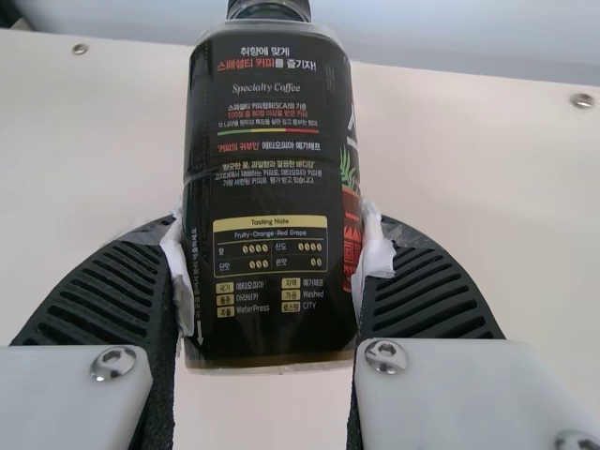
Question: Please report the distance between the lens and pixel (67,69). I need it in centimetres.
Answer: 34.0 centimetres.

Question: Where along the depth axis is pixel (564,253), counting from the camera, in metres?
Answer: 0.216 metres.

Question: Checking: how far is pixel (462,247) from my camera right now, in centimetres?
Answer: 22.5 centimetres.

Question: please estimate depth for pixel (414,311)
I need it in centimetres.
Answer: 8.1 centimetres.

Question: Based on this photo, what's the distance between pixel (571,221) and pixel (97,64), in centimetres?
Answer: 40.3 centimetres.

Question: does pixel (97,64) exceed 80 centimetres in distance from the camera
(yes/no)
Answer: No.

